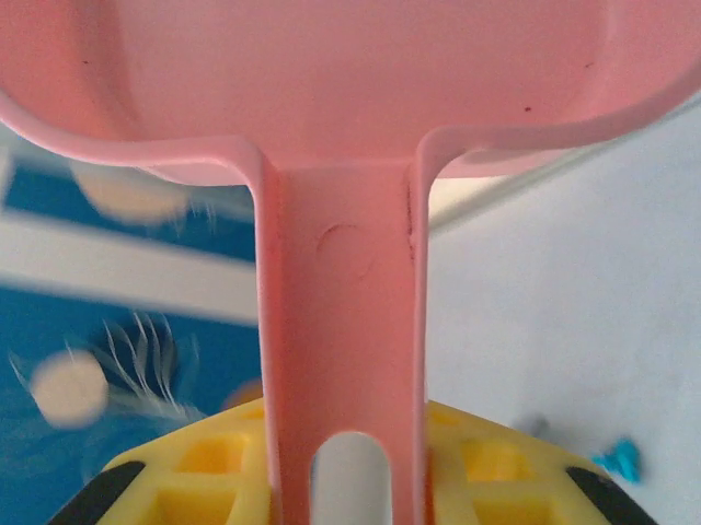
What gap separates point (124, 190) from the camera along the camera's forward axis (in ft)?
2.551

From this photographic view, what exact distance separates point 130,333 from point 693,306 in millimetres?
777

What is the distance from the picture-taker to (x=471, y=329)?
26.75 inches

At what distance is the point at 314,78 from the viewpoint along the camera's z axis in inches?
4.08

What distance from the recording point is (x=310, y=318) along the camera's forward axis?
0.228 feet

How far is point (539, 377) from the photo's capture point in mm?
540

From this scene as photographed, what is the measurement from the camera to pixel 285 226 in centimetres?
7.0

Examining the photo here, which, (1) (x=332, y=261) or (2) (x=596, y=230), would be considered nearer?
(1) (x=332, y=261)

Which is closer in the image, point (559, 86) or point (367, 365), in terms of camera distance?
point (367, 365)

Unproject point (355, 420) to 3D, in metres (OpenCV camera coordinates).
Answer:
(0.001, 0.025, 0.069)

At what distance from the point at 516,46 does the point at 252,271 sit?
787mm

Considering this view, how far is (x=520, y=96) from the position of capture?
4.09 inches

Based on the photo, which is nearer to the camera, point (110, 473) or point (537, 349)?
point (110, 473)

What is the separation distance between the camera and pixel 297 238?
70mm

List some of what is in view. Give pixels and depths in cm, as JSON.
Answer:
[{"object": "paper scrap", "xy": [622, 459], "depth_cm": 41.3}, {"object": "dustpan", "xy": [340, 77], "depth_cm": 10.4}]

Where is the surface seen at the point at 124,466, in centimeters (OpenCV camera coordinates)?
(-3.2, 3.0, 6.2)

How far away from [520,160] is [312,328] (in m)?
0.045
